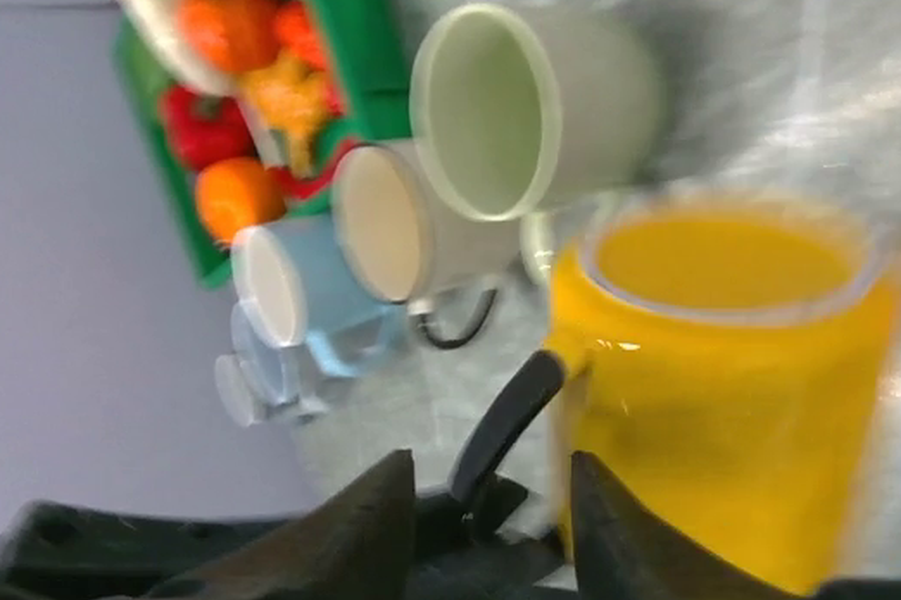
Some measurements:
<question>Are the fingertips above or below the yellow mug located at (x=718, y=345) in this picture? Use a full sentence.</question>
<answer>In the picture, the fingertips are below the yellow mug located at (x=718, y=345).</answer>
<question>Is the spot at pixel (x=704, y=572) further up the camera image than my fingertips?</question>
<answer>No.</answer>
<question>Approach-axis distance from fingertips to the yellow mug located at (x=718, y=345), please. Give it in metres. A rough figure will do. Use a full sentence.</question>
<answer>The approach depth from the fingertips to the yellow mug located at (x=718, y=345) is about 0.02 m.</answer>
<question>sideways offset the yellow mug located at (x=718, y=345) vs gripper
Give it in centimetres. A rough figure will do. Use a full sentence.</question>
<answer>I need to move sideways to line up with the yellow mug located at (x=718, y=345), and the move is 5 cm to the right.</answer>
